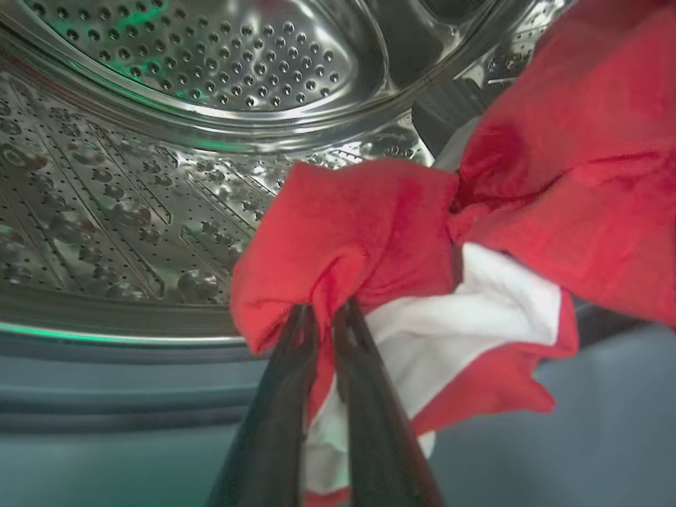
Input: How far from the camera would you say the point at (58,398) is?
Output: 0.116m
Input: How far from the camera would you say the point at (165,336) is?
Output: 0.149m
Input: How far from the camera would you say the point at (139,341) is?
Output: 0.143m
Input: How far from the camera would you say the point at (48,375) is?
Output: 0.117m
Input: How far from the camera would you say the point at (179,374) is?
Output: 0.146m
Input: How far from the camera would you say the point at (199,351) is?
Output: 0.152m
